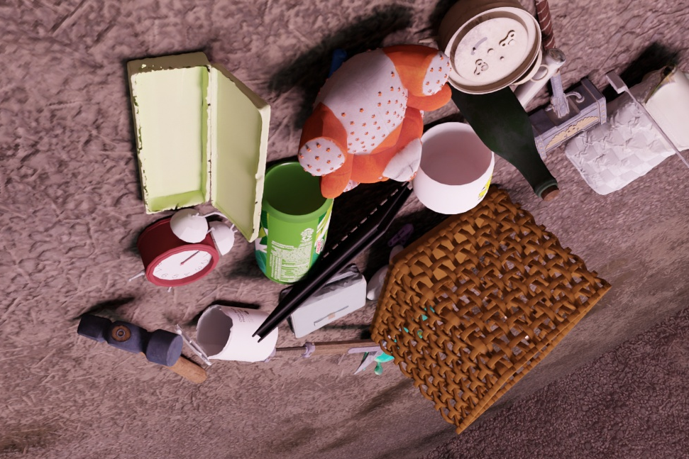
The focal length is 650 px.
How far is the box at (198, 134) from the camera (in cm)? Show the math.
Edge pixels: (128, 62), (252, 241)
Actual size ≈ 20.0 cm
Apparent size = √((252 − 128)² + (241 − 62)²) = 218 px
Depth = focal length × actual size / apparent size = 650 × 20.0 / 218 = 59.6 cm
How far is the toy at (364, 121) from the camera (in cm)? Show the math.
Edge pixels: (374, 49), (374, 183)
Actual size ≈ 13.2 cm
Apparent size = 183 − 49 = 134 px
Depth = focal length × actual size / apparent size = 650 × 13.2 / 134 = 64.0 cm
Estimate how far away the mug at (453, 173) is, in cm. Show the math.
Edge pixels: (453, 121), (453, 214)
Actual size ≈ 11.0 cm
Apparent size = 214 − 121 = 93 px
Depth = focal length × actual size / apparent size = 650 × 11.0 / 93 = 76.9 cm
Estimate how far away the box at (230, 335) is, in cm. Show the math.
Edge pixels: (183, 336), (277, 329)
Actual size ≈ 13.3 cm
Apparent size = √((277 − 183)² + (336 − 329)²) = 94 px
Depth = focal length × actual size / apparent size = 650 × 13.3 / 94 = 92.0 cm
